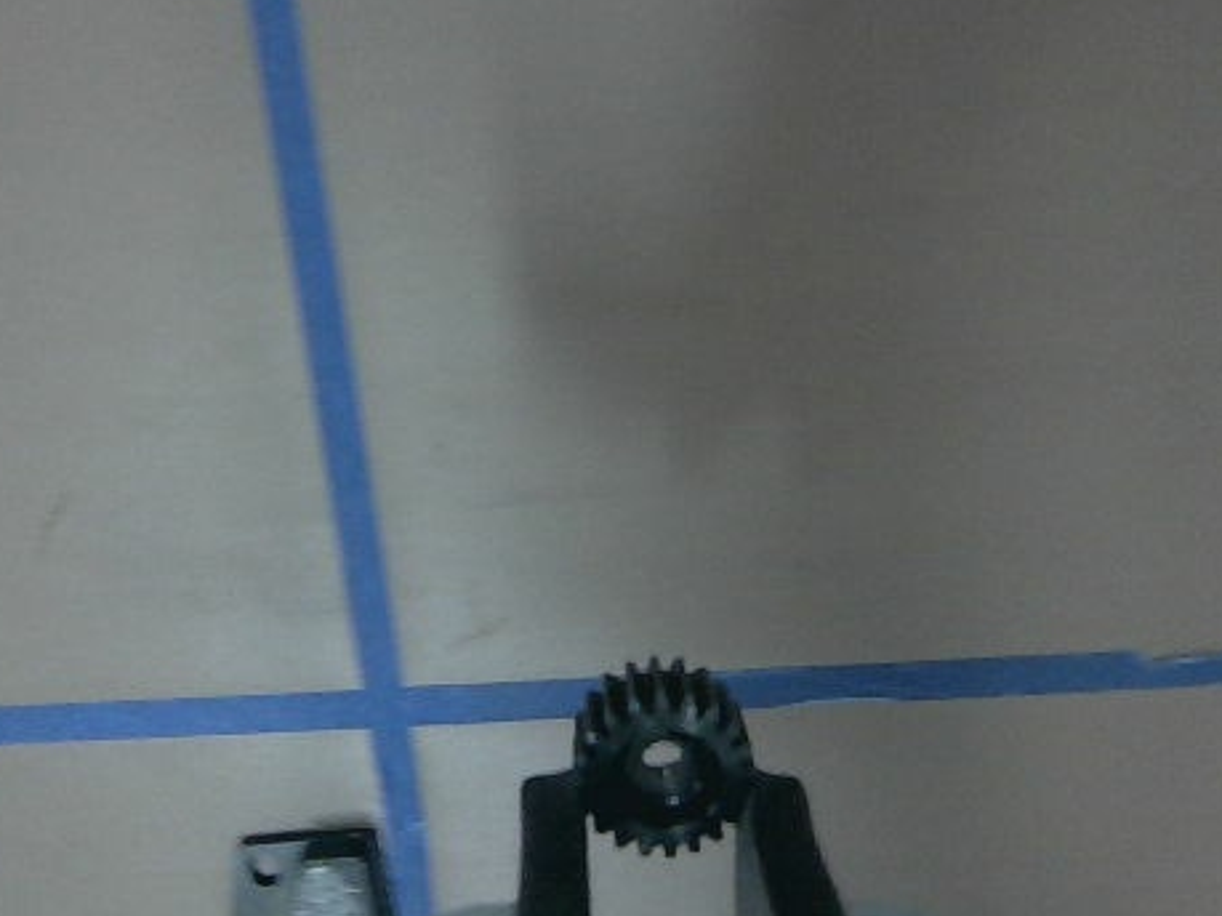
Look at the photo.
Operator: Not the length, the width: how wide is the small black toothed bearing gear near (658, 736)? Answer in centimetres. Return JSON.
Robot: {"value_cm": 2.2}
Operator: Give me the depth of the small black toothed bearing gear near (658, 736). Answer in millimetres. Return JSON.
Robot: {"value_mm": 158}
